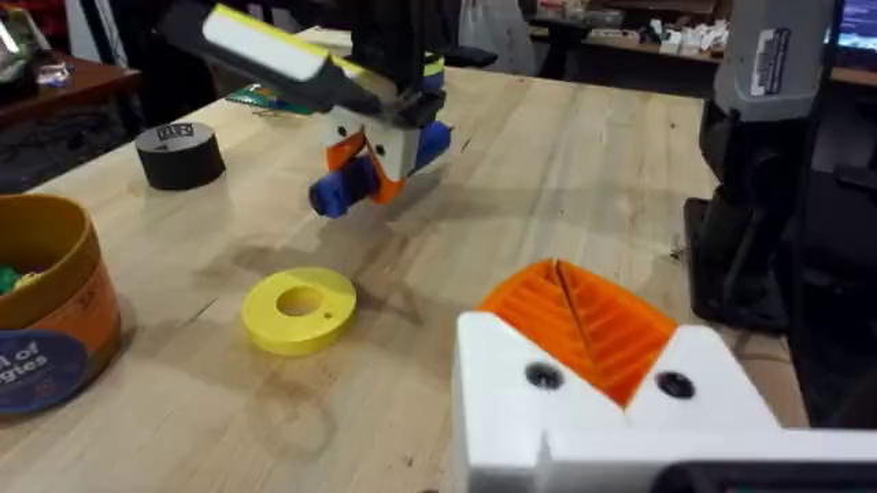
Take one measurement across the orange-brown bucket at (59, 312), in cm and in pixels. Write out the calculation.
Physical span: about 14.6 cm
Edge pixels: (60, 197), (60, 401)
Apparent span = 401 - 197 = 204 px
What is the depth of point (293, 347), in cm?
37.1
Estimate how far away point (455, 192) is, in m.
0.583
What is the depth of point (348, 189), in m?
0.463
